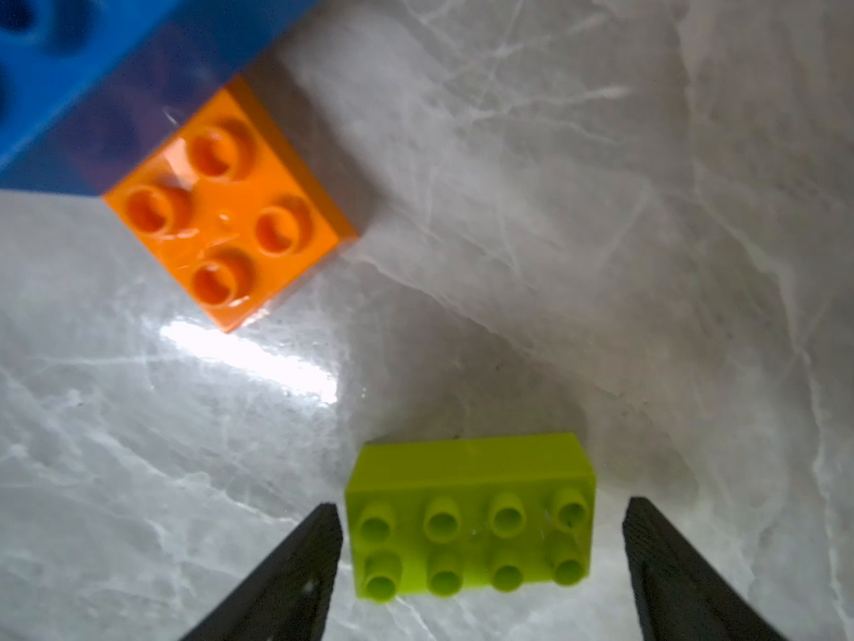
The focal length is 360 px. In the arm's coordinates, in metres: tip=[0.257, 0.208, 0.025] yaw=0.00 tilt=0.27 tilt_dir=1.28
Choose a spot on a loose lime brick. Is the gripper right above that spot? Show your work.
Loose lime brick: pixel (471, 536)
Going straight down, the gripper lands at: (475, 524)
Gap right in the image ~ -0.001 m
Gap up in the image ~ 0.000 m
Image right, in the arm's axes = (cos(yaw), sin(yaw)) = (cos(0.00), sin(0.00)) = (1.000, 0.000)
Image up, in the arm's axes = (-sin(yaw), cos(yaw)) = (0.000, 1.000)
Move = gap right * image right + gap up * image up = -0.001 * (1.000, 0.000) + 0.000 * (0.000, 1.000) = (-0.001, 0.000) m
Target = tip + move = (0.257, 0.208) + (-0.001, 0.000) = (0.256, 0.208) m
Distance to move = sqrt((-0.001)**2 + 0.000**2) = 0.001 m
Lined up (within 0.02 m)? 0.001 < 0.02, so yes
